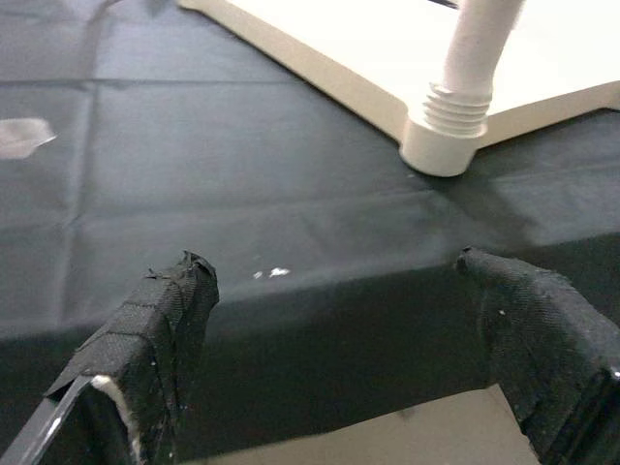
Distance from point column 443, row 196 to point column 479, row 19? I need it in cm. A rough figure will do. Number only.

11

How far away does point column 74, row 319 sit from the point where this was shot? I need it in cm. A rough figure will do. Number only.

18

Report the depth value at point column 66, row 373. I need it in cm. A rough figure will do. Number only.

6

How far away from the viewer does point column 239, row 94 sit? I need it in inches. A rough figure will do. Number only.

14

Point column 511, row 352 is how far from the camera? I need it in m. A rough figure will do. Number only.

0.08

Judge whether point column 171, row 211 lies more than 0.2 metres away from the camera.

Yes.

